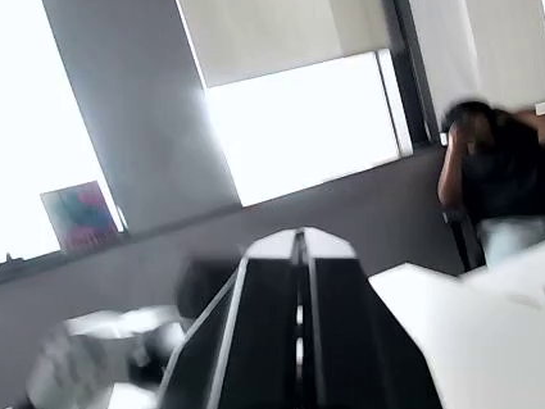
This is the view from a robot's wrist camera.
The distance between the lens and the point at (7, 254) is 166.0 cm.
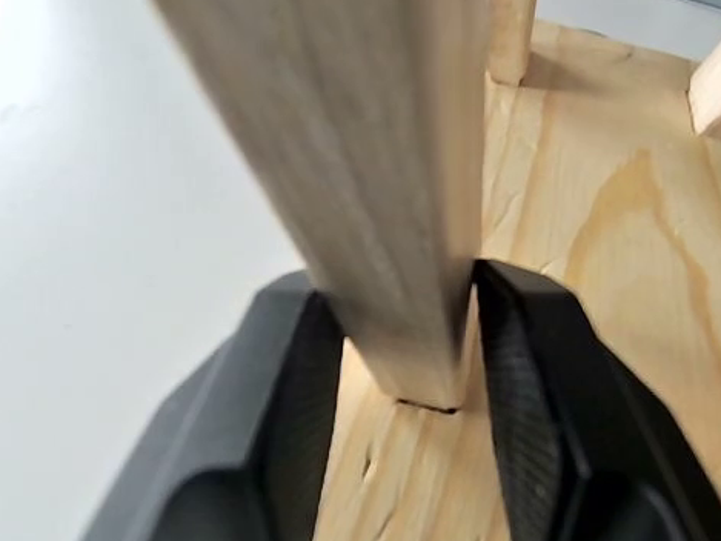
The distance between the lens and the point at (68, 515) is 11.1 cm.
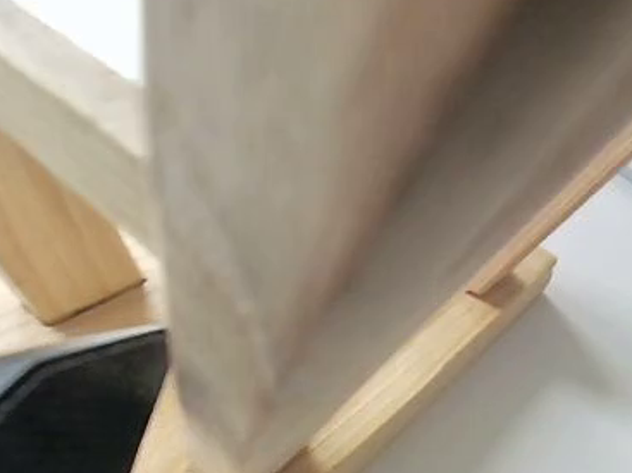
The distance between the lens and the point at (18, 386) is 6.4 cm.
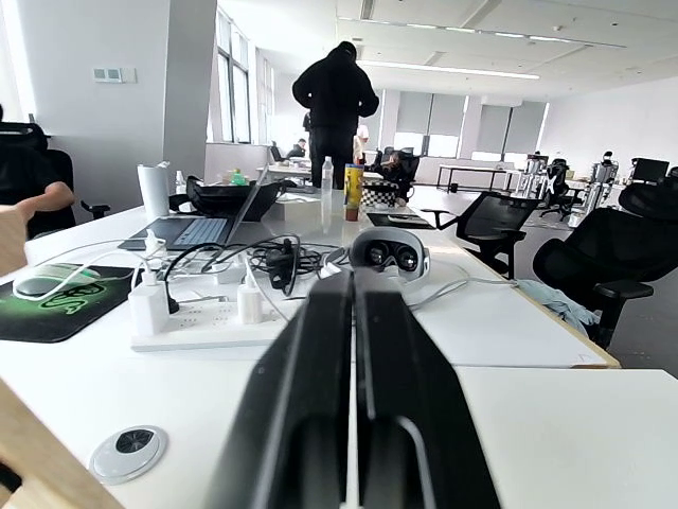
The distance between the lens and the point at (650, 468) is 28.9 cm.
